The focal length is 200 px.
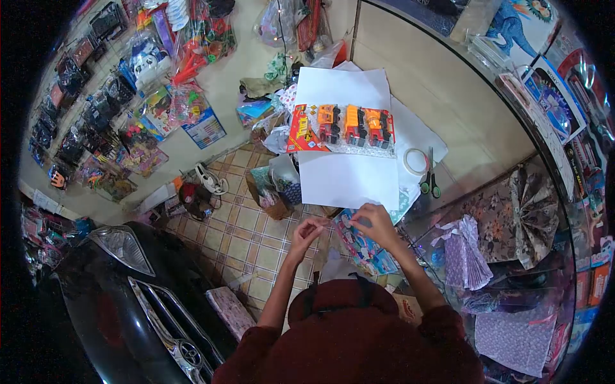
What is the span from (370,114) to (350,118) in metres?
0.075

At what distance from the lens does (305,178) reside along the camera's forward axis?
2.095 ft

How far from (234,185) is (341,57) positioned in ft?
4.360

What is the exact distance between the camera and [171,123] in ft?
3.076

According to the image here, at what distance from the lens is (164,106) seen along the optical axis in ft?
2.794

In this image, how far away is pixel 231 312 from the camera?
858mm

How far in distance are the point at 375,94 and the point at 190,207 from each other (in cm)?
153.1

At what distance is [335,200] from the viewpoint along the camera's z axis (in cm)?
57.1

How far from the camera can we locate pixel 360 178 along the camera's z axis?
21.02 inches

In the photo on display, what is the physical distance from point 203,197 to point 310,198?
122.4 cm

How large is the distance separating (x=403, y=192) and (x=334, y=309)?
0.348 m

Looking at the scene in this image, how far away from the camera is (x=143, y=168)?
109.3cm

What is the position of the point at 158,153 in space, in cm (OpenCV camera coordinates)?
(-128.8, -29.5, 115.4)

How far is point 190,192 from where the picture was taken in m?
1.296

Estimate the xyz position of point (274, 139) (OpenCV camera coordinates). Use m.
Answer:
(-0.268, -0.297, 1.094)

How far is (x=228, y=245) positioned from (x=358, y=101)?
138.9 centimetres

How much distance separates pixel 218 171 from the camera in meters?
1.601

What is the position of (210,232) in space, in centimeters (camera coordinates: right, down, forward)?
(-92.5, 35.3, 145.1)

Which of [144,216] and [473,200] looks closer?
[473,200]
